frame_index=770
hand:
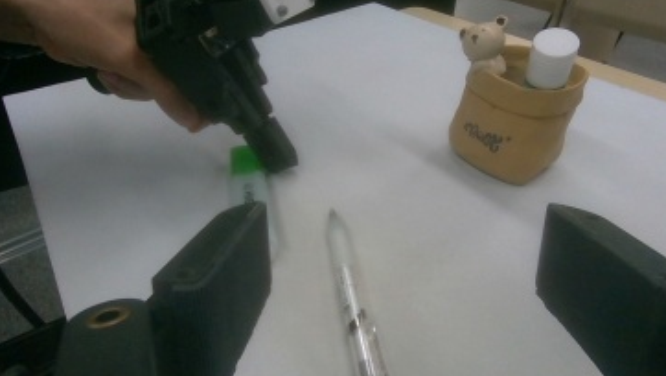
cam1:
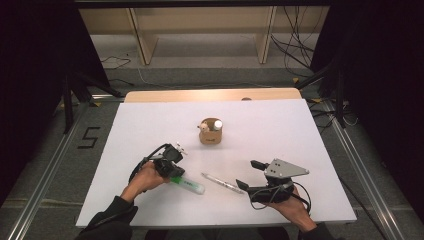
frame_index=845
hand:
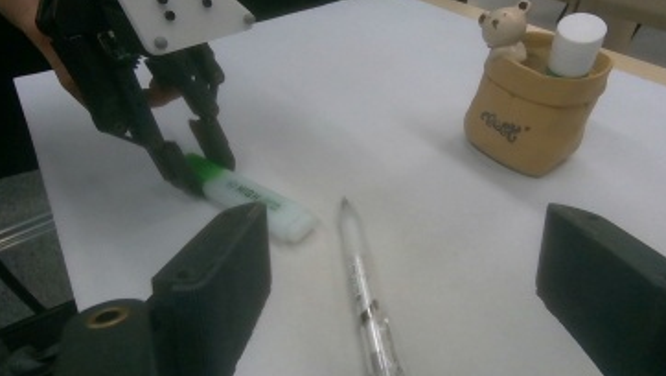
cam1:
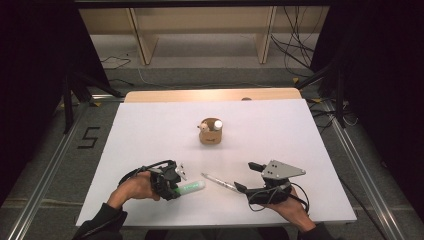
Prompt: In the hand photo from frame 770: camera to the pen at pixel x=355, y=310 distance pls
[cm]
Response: 20.8cm

